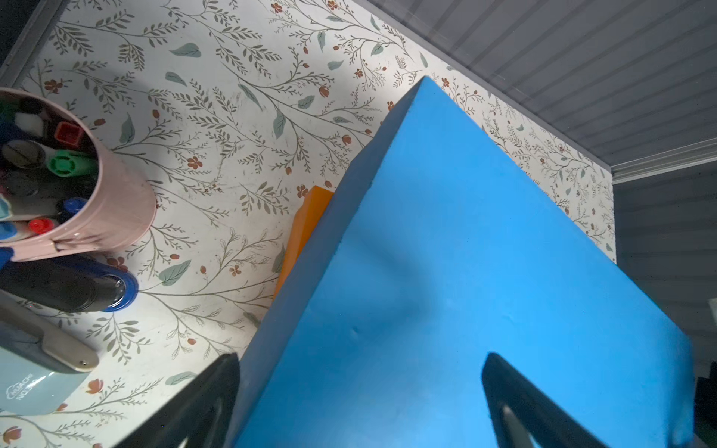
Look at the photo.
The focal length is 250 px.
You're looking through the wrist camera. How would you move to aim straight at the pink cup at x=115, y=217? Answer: left 19.5 centimeters, up 0.1 centimeters
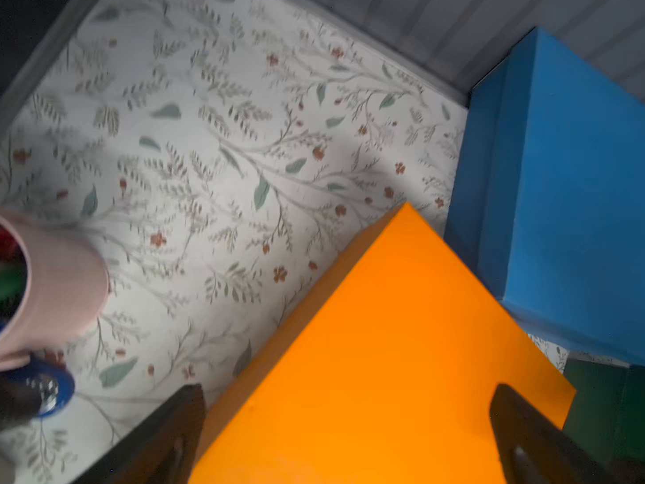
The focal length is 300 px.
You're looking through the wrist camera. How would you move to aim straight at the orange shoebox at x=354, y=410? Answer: right 0.9 centimeters, down 13.0 centimeters
